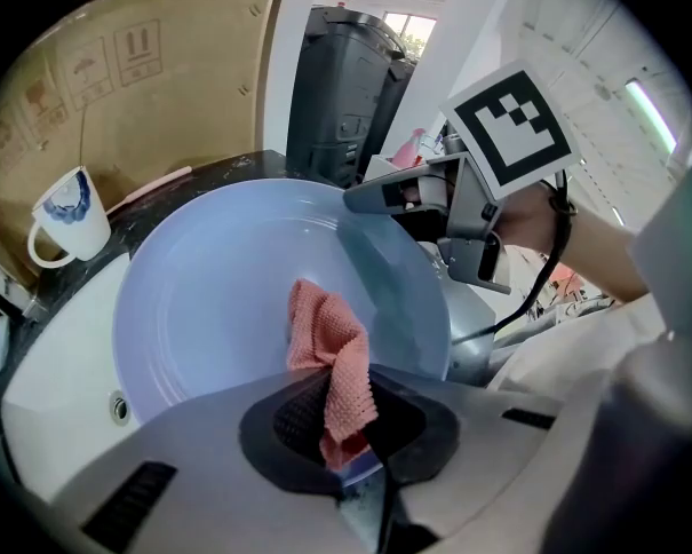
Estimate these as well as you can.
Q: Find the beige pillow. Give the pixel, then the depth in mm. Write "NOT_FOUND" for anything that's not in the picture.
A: NOT_FOUND
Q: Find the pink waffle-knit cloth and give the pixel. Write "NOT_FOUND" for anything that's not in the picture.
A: (327, 349)
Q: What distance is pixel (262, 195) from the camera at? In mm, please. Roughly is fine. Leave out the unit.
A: 170
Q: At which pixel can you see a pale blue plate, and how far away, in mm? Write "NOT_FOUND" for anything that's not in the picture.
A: (205, 322), 112 millimetres
